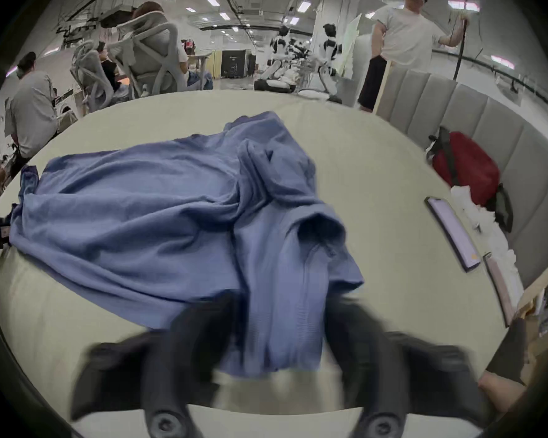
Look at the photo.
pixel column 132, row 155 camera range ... 0.202 m
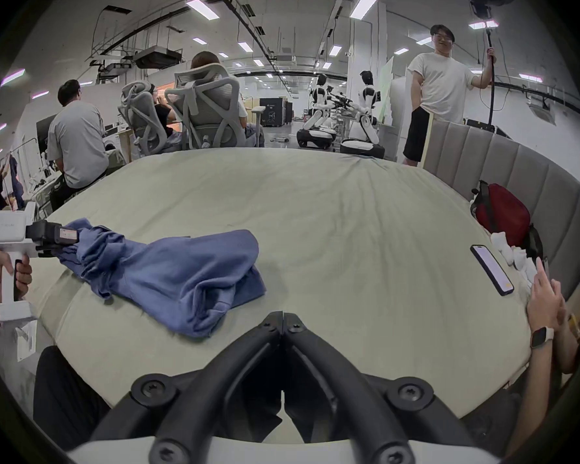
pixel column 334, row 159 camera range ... 0.830 m
